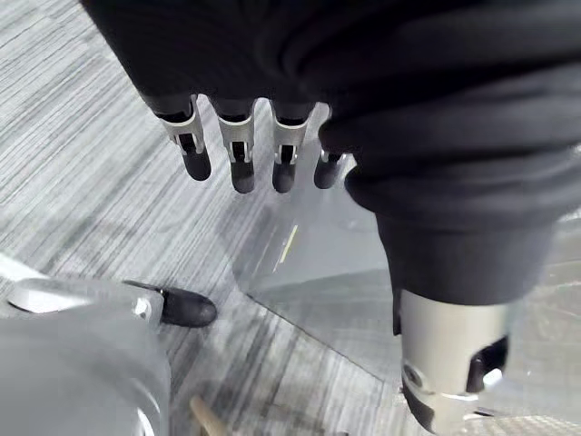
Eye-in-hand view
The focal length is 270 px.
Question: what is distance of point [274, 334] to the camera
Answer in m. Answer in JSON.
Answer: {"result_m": 0.60}

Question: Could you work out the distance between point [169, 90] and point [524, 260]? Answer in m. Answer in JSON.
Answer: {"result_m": 0.10}

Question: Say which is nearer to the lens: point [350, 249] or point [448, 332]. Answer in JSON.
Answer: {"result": "point [448, 332]"}

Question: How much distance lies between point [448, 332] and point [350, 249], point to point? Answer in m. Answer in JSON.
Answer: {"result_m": 0.30}

